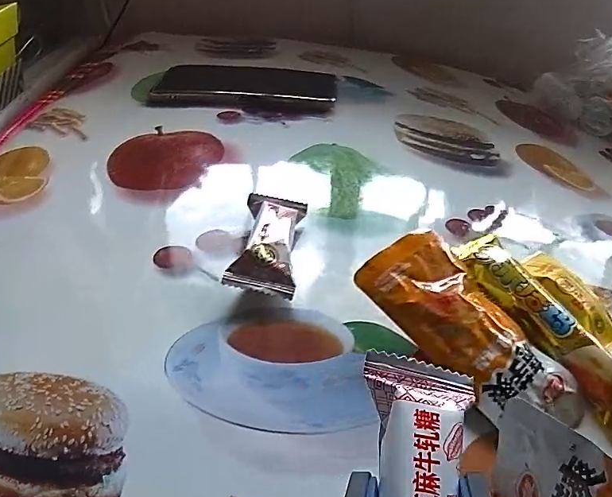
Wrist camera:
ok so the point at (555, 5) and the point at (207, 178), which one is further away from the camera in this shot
Ranking the point at (555, 5) and the point at (207, 178) by depth, the farther comes out as the point at (555, 5).
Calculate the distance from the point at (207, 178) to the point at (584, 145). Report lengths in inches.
The point at (207, 178) and the point at (584, 145) are 15.5 inches apart.
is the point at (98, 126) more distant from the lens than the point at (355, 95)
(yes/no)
no
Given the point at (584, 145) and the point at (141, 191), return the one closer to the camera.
Of the point at (584, 145) and the point at (141, 191), the camera is closer to the point at (141, 191).
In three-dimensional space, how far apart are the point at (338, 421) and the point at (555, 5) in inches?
The vector from the point at (338, 421) to the point at (555, 5) has a length of 23.8 inches.
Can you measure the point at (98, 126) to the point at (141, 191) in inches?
The distance separating the point at (98, 126) and the point at (141, 191) is roughly 4.5 inches.
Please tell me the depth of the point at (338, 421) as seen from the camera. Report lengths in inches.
The camera sees the point at (338, 421) at a depth of 7.5 inches.
